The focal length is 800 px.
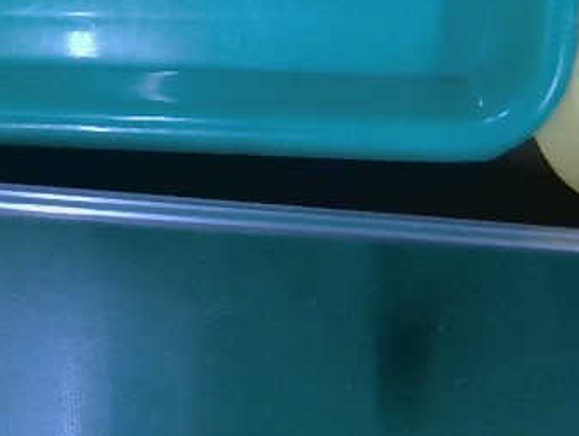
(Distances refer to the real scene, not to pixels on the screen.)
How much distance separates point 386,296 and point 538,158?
0.075 meters

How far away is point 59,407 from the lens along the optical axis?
0.642 ft

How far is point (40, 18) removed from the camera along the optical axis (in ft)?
0.805

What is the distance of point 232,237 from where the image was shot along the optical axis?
0.594 ft

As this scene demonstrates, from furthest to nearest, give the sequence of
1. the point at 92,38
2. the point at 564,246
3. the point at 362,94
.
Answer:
the point at 92,38 → the point at 362,94 → the point at 564,246

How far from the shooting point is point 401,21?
0.747 feet

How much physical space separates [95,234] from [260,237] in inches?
1.46

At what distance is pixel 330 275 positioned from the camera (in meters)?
0.179

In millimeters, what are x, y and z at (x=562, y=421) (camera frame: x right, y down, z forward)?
(63, 47, 178)

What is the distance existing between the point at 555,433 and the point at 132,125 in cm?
13.3

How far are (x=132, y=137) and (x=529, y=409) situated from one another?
124mm

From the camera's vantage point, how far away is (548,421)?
178 millimetres

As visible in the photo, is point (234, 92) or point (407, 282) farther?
point (234, 92)

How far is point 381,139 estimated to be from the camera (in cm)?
20.9

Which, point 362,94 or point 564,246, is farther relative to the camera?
point 362,94

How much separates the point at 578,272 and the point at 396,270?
40 millimetres

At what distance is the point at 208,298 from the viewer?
185 millimetres

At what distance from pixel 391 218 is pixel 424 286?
0.018 metres

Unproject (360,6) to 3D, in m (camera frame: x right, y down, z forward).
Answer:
(0.020, -0.059, 0.229)

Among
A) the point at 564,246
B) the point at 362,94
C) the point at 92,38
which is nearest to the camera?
the point at 564,246

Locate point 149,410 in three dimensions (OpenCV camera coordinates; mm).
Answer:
(-33, 46, 192)

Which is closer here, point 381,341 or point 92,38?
point 381,341

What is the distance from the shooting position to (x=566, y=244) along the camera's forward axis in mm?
172
